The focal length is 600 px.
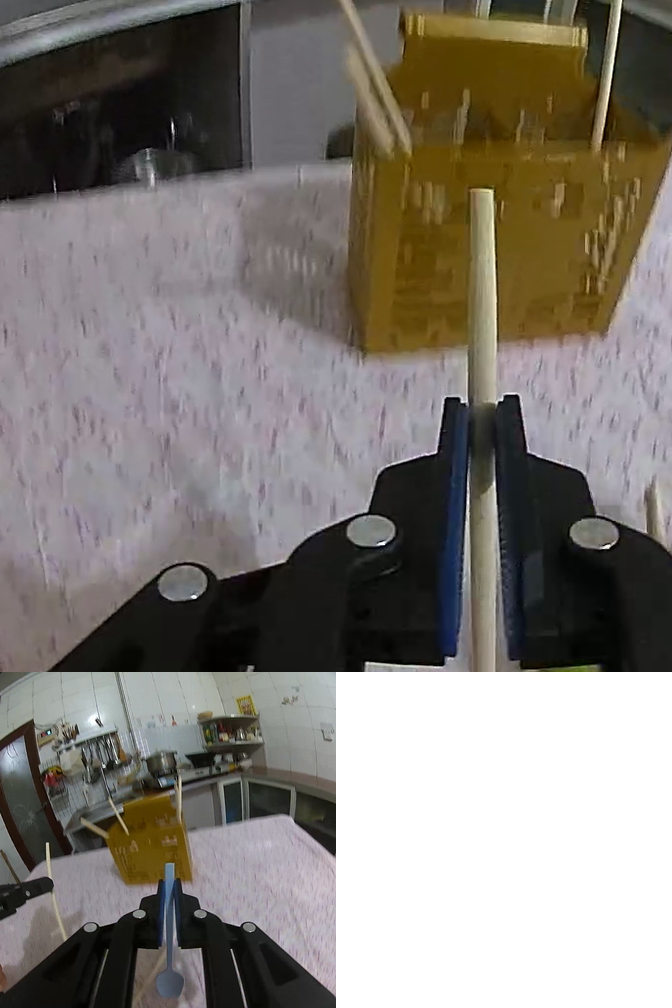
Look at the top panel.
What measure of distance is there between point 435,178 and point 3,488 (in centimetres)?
26.1

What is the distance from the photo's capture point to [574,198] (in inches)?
10.62

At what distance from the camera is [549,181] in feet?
0.856

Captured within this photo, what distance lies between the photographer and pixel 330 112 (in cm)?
121.8

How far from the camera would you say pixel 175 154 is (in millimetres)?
1202

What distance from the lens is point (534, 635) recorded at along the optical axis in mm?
66

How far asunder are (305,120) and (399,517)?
119.5 cm

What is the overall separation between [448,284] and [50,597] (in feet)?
0.817

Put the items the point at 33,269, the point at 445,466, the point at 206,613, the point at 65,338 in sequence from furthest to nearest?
the point at 33,269, the point at 65,338, the point at 445,466, the point at 206,613

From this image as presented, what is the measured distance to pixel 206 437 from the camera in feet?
0.968

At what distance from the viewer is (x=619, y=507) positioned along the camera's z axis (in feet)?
0.866

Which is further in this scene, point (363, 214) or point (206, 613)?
point (363, 214)

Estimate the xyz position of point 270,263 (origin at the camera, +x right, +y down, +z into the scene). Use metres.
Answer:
(-0.042, -0.045, 0.384)

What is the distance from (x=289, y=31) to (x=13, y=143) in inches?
27.01

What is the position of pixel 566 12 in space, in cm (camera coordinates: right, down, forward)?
(56.0, -82.4, 129.4)

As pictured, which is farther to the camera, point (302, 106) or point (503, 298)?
point (302, 106)

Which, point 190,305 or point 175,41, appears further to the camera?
point 175,41

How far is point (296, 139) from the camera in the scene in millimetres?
1202

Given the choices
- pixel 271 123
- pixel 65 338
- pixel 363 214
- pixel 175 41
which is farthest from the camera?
pixel 271 123

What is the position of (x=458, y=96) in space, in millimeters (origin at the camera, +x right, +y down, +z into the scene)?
(63, -129, 301)

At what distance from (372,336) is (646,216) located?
0.161 metres

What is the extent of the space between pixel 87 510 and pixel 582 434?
0.253m

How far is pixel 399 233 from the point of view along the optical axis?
276mm
